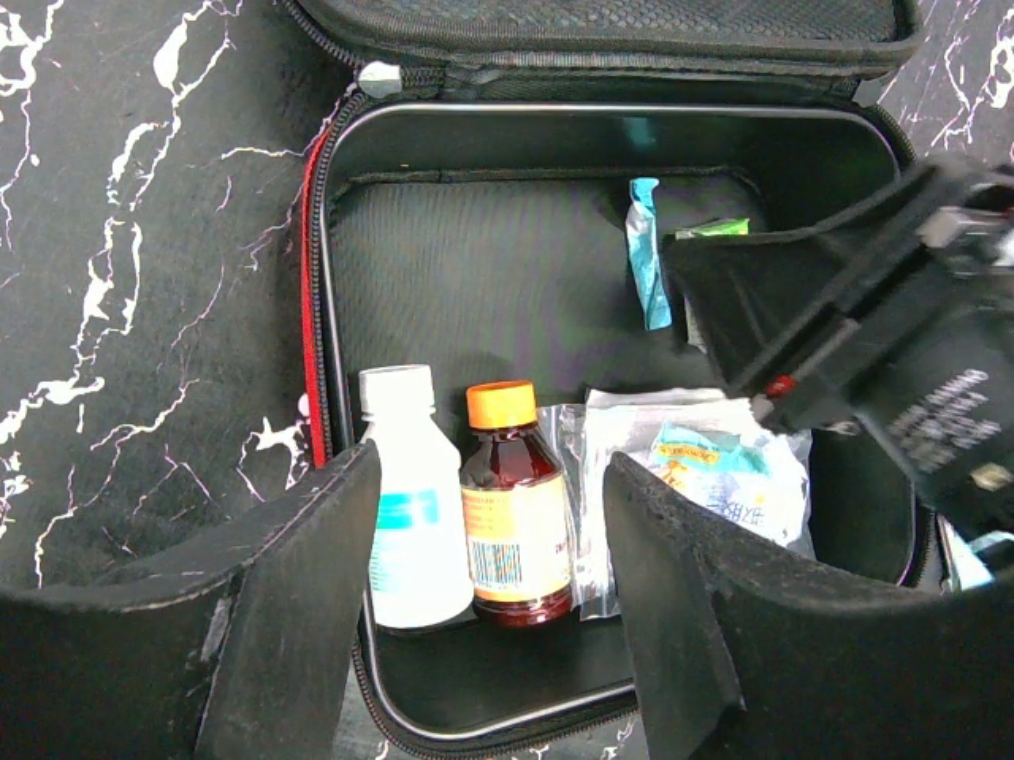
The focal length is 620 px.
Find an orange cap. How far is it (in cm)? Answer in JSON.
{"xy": [498, 404], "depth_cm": 25.3}
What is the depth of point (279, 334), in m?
0.27
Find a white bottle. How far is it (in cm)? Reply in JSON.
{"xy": [420, 585], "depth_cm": 23.8}
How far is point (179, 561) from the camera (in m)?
0.08
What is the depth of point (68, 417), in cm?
24.2
